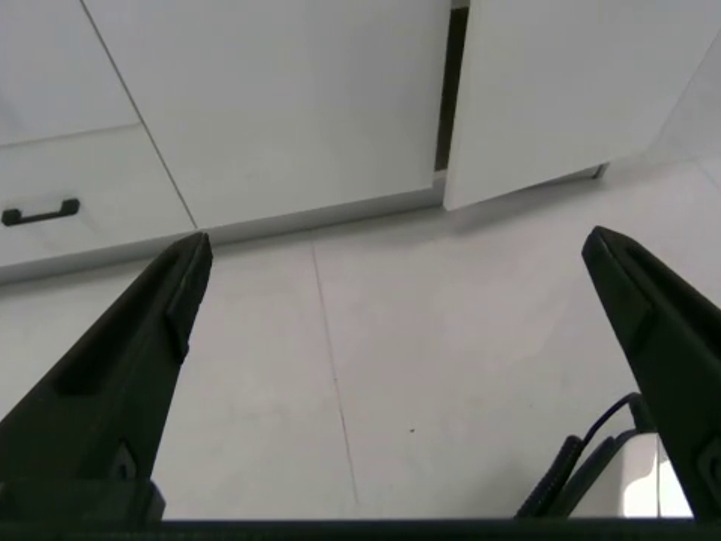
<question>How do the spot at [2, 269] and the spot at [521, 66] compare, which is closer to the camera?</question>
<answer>spot at [521, 66]</answer>
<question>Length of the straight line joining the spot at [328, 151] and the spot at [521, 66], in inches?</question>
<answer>11.1</answer>
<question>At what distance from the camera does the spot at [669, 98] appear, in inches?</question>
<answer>29.5</answer>
